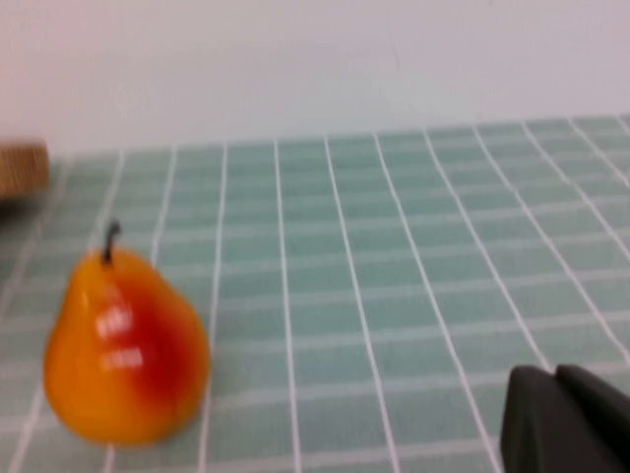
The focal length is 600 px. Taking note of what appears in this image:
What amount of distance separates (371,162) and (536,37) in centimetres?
19.8

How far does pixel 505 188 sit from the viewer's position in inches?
20.79

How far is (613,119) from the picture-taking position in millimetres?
646

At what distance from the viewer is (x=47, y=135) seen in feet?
1.889

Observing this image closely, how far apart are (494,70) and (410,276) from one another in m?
0.284

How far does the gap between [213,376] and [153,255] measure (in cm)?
13.9

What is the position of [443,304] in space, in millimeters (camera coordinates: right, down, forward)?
(87, 37, 400)

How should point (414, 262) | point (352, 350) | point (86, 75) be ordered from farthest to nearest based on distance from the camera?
1. point (86, 75)
2. point (414, 262)
3. point (352, 350)

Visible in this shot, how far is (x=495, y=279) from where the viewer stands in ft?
1.387

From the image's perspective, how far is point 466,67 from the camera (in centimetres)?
59.1

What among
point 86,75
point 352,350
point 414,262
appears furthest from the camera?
point 86,75

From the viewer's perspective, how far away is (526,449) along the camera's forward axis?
0.332 feet

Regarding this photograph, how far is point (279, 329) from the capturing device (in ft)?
1.254

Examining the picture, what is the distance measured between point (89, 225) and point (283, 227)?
0.159m

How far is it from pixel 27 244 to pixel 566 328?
1.293ft

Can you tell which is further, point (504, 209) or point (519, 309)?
point (504, 209)

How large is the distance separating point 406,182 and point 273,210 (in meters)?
0.127

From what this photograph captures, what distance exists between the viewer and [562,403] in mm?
98

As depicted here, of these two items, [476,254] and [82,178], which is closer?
[476,254]

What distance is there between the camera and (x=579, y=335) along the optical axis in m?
0.375

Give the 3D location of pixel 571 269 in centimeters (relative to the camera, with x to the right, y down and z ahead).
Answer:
(18.5, 1.5, 43.2)

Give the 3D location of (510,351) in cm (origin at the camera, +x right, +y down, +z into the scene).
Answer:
(12.0, 6.2, 36.4)

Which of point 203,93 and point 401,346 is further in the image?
point 203,93
